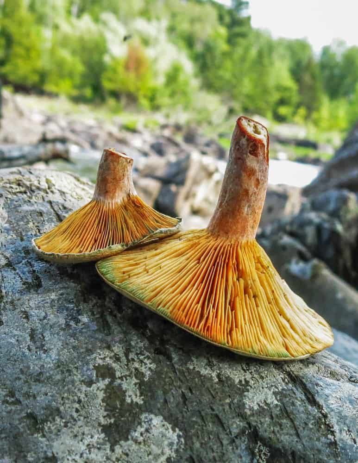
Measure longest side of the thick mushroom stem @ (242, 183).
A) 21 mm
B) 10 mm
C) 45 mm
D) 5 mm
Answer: C
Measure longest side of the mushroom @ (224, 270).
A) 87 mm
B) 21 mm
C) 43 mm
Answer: A
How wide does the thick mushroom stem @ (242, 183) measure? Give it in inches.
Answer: 0.7 in
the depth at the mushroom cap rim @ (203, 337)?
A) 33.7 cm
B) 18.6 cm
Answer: B
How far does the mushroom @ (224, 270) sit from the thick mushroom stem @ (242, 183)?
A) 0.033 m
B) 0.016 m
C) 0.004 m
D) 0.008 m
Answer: A
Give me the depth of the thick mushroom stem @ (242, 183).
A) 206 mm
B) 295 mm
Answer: A
